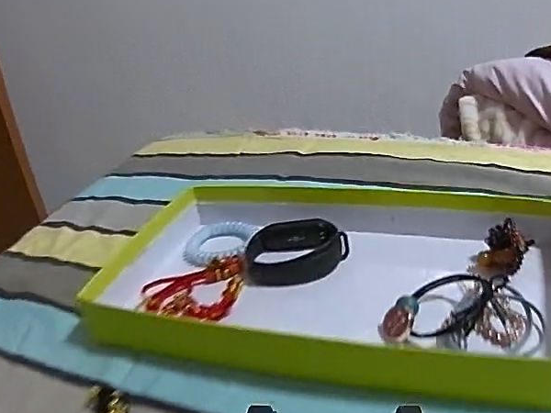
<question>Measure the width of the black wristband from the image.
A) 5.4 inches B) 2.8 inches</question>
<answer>B</answer>
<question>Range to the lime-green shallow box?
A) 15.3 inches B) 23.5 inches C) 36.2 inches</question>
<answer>A</answer>
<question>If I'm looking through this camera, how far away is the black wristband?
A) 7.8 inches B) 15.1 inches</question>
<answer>B</answer>
